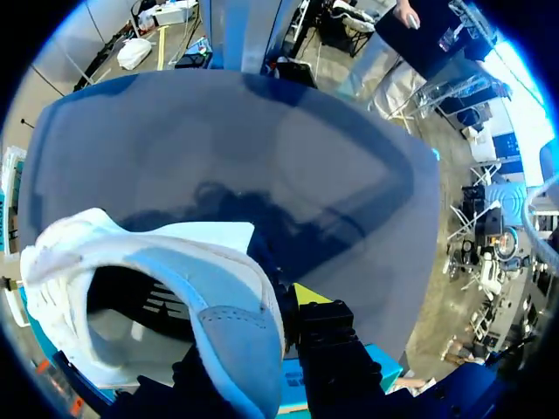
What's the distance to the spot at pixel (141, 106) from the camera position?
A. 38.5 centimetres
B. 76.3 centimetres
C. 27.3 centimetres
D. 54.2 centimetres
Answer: C. 27.3 centimetres
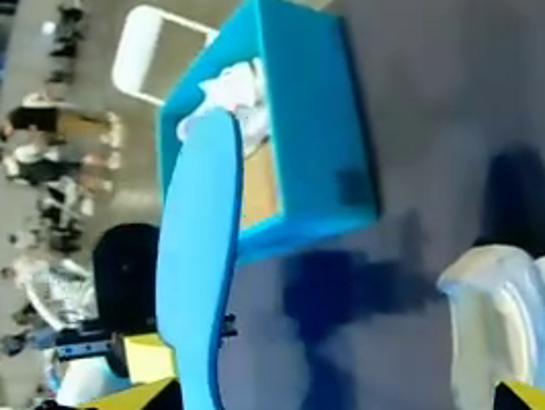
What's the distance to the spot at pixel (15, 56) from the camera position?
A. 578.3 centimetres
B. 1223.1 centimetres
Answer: A. 578.3 centimetres
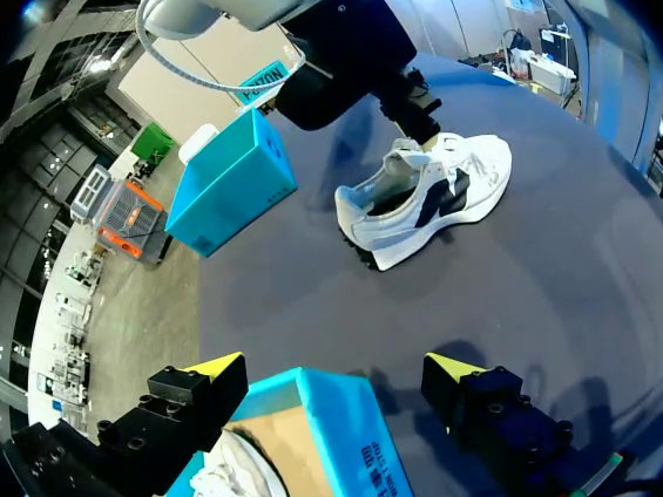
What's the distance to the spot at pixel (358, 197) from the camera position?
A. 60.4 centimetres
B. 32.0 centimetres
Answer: B. 32.0 centimetres
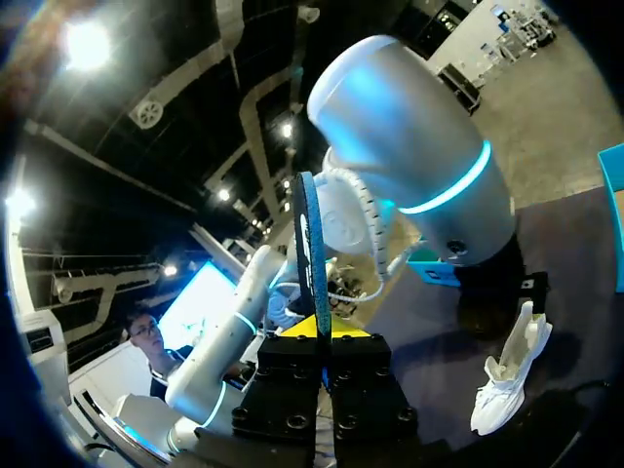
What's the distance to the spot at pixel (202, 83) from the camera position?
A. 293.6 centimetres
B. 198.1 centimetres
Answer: A. 293.6 centimetres
